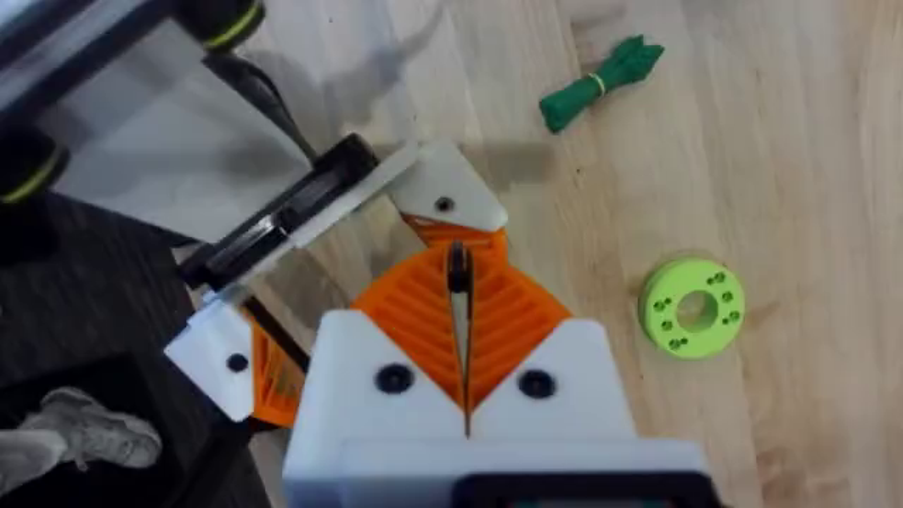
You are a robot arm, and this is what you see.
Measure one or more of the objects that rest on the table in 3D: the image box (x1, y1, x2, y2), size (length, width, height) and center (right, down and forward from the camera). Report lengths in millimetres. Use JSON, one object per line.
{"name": "green bundled cloth", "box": [539, 35, 665, 134], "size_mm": [98, 30, 28], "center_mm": [114, -134, 403]}
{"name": "lime green plastic ring", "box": [639, 258, 745, 358], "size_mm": [92, 84, 21], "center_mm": [206, 45, 449]}

